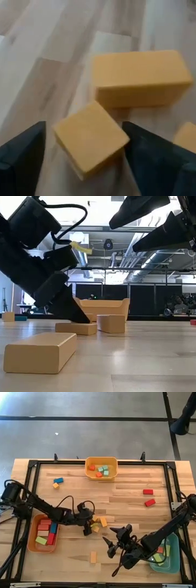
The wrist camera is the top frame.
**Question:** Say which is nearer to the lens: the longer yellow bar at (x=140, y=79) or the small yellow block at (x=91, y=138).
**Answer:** small yellow block

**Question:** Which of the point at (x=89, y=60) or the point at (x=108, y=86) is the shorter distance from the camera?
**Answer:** point at (x=108, y=86)

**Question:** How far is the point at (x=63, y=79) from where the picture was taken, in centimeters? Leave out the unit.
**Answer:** 14.3

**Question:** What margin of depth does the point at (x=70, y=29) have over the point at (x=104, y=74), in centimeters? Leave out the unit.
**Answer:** 6.5

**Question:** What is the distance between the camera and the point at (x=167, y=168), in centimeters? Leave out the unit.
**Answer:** 7.0

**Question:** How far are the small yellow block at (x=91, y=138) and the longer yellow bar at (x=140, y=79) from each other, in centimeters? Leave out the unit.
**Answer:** 4.9

